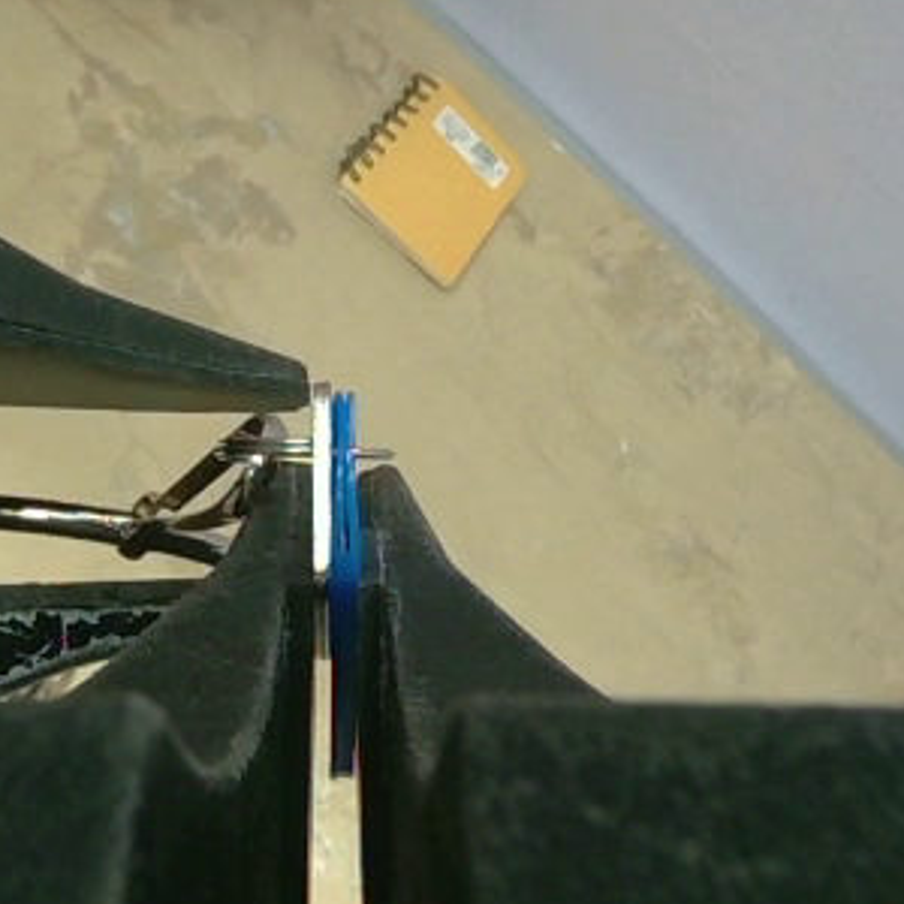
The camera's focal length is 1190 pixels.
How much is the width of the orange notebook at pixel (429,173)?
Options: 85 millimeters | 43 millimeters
85 millimeters
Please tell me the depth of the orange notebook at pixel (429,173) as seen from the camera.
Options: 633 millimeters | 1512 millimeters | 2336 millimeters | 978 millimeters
633 millimeters
